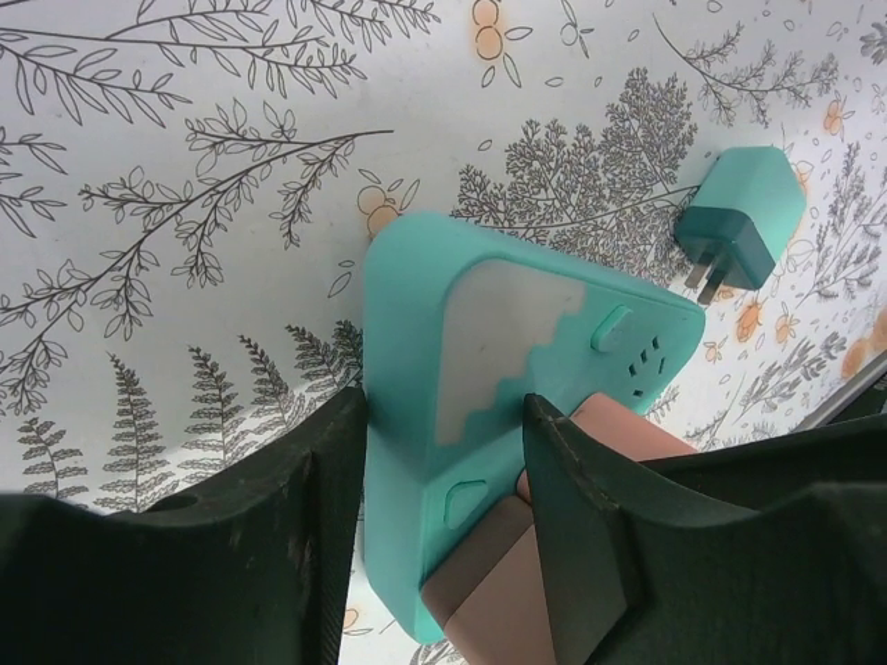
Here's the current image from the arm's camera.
Operator: Please report the left/right offset of the teal plug at (740, 220) from the gripper.
[A] left: 0.112 m
[B] right: 0.112 m
Robot: [B] right: 0.112 m
Operator: Robot, how far forward along the tool axis is the teal plug at (740, 220) from your fingertips?
[A] 0.248 m
[B] 0.084 m
[C] 0.144 m
Robot: [B] 0.084 m
